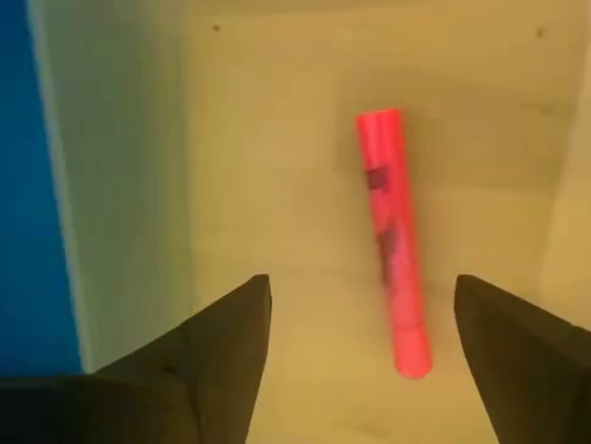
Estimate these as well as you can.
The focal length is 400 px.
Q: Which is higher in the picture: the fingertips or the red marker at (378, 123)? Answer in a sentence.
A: The red marker at (378, 123) is higher in the picture.
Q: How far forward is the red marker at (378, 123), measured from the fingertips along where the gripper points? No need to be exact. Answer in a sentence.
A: Along the tool axis, the red marker sits beyond the tool tip by 6 cm.
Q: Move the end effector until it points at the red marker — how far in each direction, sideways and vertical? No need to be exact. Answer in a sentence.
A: Centering the claw on the red marker means moving it 1 cm right and 4 cm up.
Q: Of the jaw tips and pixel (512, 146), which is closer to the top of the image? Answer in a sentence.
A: Pixel (512, 146) is nearer the top of the image than the jaw tips.
